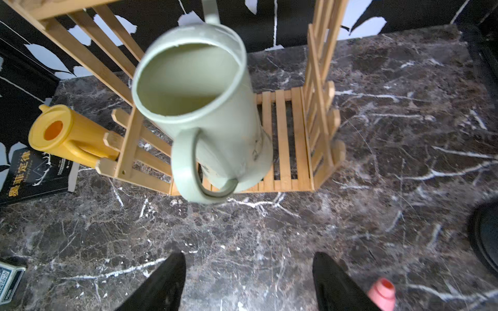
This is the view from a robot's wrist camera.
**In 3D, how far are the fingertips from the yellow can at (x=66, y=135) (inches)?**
16.6 inches

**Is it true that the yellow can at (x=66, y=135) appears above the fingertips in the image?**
yes

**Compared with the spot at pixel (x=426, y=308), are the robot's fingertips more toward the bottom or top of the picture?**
top

